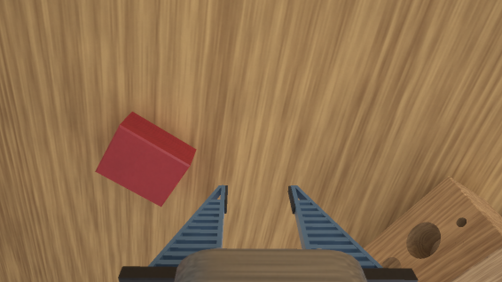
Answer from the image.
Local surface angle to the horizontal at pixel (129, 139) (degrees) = 1°
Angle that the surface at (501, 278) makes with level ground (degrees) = 0°
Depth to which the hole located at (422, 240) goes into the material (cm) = 2.2 cm
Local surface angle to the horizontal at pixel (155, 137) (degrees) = 90°
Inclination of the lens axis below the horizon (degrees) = 63°
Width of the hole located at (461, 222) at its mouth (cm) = 0.6 cm
